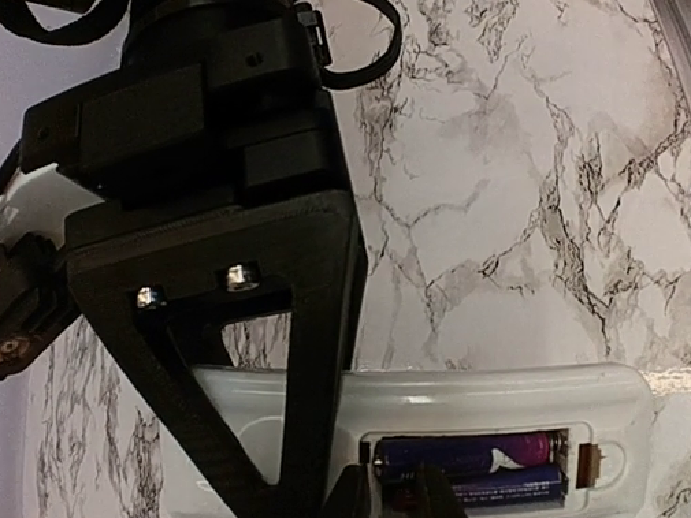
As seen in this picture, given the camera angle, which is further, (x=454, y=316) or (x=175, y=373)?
(x=454, y=316)

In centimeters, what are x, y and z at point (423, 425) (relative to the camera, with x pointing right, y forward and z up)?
(1.8, 10.1, -3.9)

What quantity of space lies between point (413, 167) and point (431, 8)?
0.488 feet

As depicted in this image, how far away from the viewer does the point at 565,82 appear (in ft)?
0.82

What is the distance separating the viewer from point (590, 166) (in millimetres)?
229

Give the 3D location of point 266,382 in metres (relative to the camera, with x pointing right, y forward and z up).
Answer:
(-0.019, 0.106, -0.029)

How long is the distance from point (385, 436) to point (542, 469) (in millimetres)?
39

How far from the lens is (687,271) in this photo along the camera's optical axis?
7.33 inches

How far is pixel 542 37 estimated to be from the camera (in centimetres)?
26.8

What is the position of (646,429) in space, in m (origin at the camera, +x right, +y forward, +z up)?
(0.074, 0.093, -0.044)

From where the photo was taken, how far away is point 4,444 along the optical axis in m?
0.48

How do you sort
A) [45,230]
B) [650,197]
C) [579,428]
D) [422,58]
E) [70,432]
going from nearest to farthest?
[579,428] < [45,230] < [650,197] < [422,58] < [70,432]

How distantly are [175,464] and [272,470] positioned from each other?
28mm

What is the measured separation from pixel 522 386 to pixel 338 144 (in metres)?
0.07

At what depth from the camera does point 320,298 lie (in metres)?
0.09

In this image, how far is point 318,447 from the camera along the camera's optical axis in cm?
9.3

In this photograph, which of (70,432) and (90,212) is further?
(70,432)

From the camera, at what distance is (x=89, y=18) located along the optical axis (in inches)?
4.83

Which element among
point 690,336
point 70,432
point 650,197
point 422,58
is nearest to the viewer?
point 690,336

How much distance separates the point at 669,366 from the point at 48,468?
60.0cm

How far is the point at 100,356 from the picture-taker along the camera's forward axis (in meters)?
0.42

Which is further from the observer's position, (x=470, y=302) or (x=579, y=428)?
(x=470, y=302)

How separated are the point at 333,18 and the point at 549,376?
0.39 m
